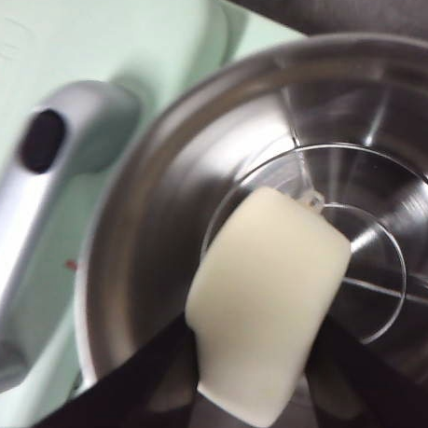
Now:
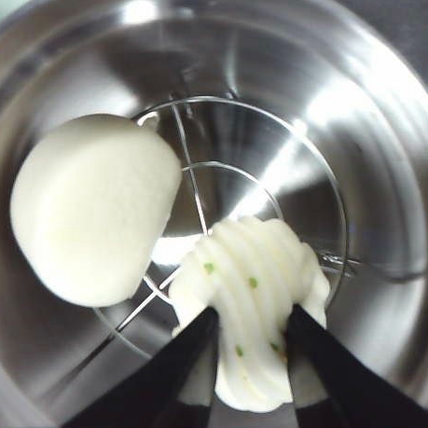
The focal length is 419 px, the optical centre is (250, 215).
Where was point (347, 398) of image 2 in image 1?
on the gripper
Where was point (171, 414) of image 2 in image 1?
on the gripper
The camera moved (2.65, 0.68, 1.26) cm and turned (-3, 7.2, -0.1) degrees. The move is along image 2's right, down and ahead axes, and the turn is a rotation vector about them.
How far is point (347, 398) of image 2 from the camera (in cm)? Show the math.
Match in image 1: it moves with the camera, so can't triangulate
Estimated depth ≈ 7.4 cm
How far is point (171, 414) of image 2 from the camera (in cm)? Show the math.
Match in image 1: it moves with the camera, so can't triangulate
Estimated depth ≈ 7.5 cm
